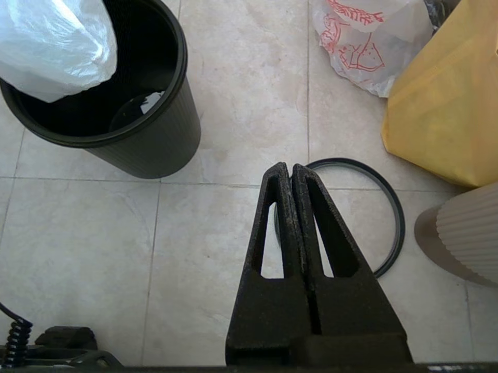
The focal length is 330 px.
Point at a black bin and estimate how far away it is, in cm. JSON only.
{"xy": [96, 120], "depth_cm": 64.4}
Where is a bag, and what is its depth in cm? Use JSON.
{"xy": [465, 127], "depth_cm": 51.2}
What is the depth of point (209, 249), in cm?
64.8
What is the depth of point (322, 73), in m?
0.722
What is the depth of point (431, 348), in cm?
61.4
